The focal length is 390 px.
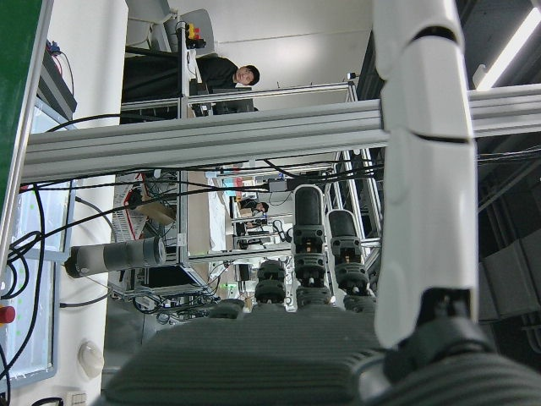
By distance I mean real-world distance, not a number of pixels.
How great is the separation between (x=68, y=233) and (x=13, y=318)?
0.719 feet

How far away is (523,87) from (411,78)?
1.631ft

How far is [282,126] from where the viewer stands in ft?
1.76

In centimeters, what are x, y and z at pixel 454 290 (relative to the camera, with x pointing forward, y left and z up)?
(14.7, -6.9, -3.2)

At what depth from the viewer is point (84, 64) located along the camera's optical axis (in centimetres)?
113.1

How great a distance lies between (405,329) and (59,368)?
36.84 inches

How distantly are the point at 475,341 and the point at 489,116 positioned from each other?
484 millimetres

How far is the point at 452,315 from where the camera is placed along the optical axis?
0.14 m

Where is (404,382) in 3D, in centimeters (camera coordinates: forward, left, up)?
(12.7, -4.3, -5.7)

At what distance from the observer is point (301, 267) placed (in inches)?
9.53

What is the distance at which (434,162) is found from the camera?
15.8cm

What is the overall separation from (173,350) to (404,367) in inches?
3.36

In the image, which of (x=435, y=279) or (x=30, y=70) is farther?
(x=30, y=70)

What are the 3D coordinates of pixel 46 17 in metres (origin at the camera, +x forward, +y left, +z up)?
(0.439, 0.254, 0.213)

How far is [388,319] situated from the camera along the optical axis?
16.0 cm

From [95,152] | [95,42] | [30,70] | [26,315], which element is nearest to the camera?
[30,70]

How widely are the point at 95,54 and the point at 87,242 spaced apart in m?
0.59

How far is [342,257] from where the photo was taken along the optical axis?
0.878 feet

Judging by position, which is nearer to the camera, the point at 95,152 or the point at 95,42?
the point at 95,152

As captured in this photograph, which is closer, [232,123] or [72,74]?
[232,123]

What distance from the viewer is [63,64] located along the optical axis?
1011 millimetres

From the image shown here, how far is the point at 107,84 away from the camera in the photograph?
1289 millimetres

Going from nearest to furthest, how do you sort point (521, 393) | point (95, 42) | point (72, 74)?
1. point (521, 393)
2. point (72, 74)
3. point (95, 42)
